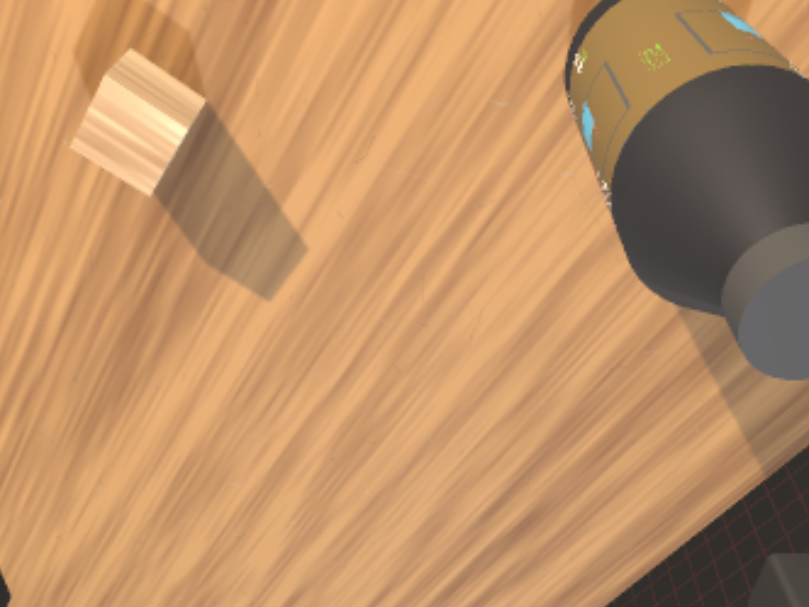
- Question for the scene: gripper goes 30cm ahead in its facing direction — is the bottle still beyond it? (Y/N)
- N
- What's the depth to the cube @ 137,120?
- 28.6cm
- distance left right from fingers to the cube @ 137,120?
- 8.7cm to the left
- Is pixel 785,247 inside 22cm of the manipulator's finger tips? (Y/N)
- Y
- how far is the bottle off the gripper centerline, left or right?
- 7.6cm to the right
